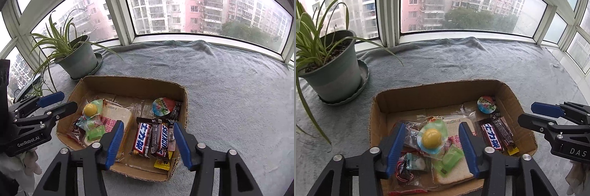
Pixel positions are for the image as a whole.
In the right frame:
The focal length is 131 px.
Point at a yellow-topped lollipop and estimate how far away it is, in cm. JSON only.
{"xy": [432, 138], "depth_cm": 16.3}
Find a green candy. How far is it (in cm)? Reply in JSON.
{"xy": [451, 157], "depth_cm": 16.8}
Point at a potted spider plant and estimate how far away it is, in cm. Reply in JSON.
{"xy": [332, 71], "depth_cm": 17.7}
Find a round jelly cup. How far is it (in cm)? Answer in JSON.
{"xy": [486, 104], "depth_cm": 25.1}
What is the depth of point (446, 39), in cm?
42.4
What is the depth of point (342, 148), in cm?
18.7
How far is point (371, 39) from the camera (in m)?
0.371
